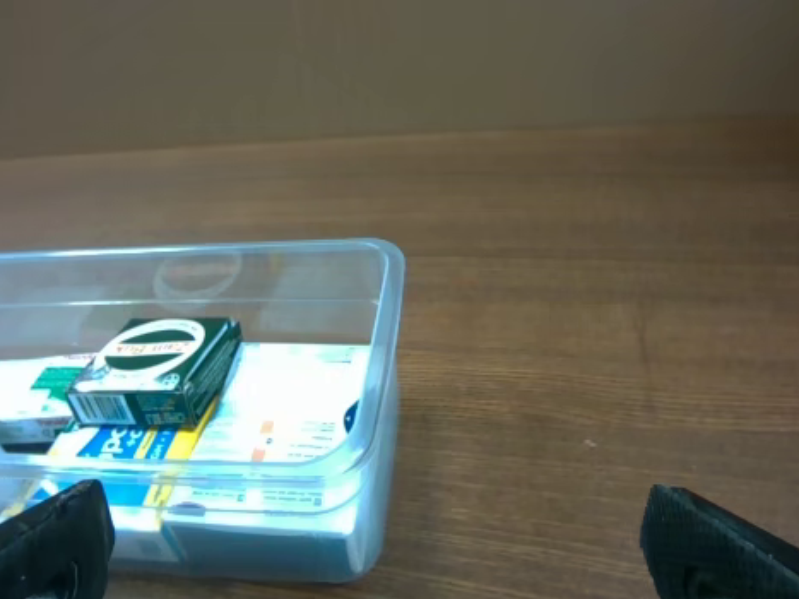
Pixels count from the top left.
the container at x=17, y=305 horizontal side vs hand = left
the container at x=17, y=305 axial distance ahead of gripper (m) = 0.219
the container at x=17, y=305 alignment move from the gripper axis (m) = left by 0.219 and down by 0.062
